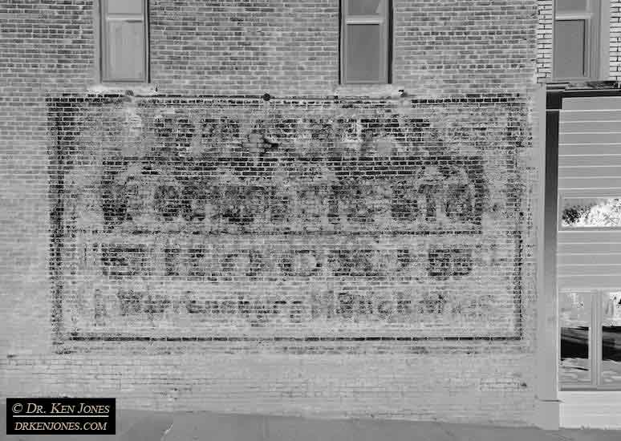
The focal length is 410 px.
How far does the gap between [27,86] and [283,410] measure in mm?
5602

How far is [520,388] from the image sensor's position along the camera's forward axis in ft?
18.7

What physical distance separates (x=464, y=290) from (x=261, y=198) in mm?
3057

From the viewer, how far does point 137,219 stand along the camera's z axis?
18.4ft

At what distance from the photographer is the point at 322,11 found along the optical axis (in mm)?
5633

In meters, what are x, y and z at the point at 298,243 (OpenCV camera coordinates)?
(-0.17, 0.31, 5.67)

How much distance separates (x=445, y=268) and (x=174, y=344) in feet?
12.7

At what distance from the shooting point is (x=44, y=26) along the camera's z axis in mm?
5543

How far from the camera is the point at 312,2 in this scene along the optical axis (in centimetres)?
562

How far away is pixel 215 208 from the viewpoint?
5.64 meters

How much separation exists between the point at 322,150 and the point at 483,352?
3.56 m

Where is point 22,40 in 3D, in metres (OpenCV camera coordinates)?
(-3.86, -2.42, 5.54)

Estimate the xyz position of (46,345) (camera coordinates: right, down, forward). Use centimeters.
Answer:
(-361, 171, 565)

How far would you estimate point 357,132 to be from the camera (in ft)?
18.5

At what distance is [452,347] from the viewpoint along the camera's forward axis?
5.70 meters

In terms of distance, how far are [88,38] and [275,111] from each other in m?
2.71

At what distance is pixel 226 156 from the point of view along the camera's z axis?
222 inches

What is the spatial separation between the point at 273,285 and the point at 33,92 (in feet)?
13.7
